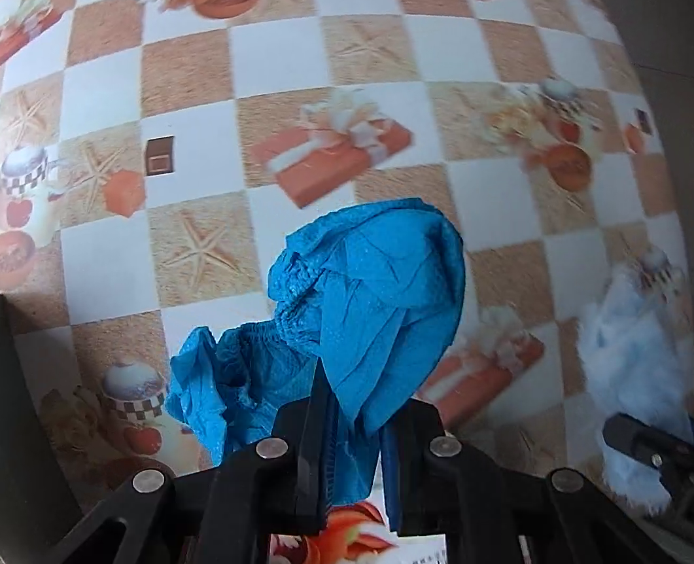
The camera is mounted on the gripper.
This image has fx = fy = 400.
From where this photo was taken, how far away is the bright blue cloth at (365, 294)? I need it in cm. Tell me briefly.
The z-distance from the camera to the bright blue cloth at (365, 294) is 10.0 cm.
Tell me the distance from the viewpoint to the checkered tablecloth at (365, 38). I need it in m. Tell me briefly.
The checkered tablecloth at (365, 38) lies at roughly 0.253 m from the camera.
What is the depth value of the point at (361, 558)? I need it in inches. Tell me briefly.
Measured from the camera, the point at (361, 558) is 6.7 in away.
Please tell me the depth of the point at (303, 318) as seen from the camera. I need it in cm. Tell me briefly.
Seen from the camera, the point at (303, 318) lies at a depth of 12.1 cm.
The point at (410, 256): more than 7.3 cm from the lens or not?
yes
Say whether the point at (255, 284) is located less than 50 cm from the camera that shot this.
yes
